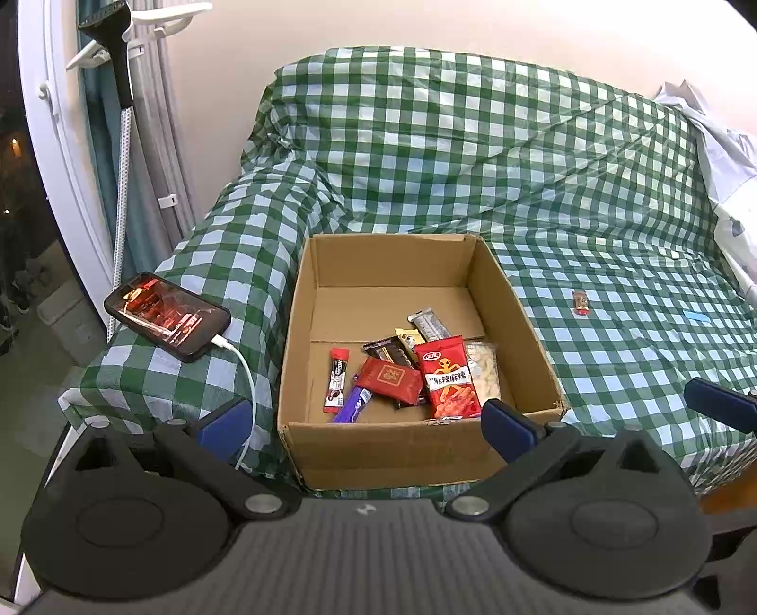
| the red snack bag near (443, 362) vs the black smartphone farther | the red snack bag |
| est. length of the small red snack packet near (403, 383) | 76 millimeters |
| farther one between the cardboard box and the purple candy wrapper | the cardboard box |
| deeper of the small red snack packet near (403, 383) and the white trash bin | the white trash bin |
